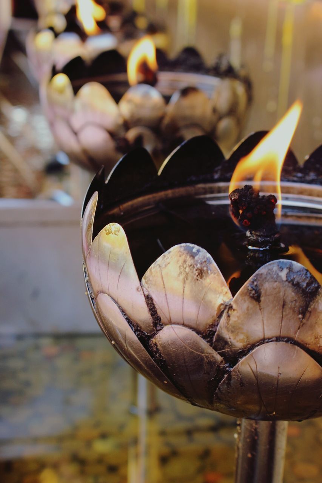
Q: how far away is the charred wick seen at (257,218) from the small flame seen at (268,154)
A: Approx. 6.3 centimetres.
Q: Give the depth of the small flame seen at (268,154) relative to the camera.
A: Approx. 51.8 centimetres.
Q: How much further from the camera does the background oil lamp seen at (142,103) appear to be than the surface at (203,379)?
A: Approx. 25.8 centimetres.
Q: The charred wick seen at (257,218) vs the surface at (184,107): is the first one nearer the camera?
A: Yes.
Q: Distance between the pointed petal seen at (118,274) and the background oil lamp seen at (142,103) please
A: Approx. 28.1 centimetres.
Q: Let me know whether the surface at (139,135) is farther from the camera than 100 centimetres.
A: No.
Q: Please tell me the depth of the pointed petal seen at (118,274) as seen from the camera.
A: Approx. 43.0 centimetres.
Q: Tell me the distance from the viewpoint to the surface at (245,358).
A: Approx. 40.5 centimetres.
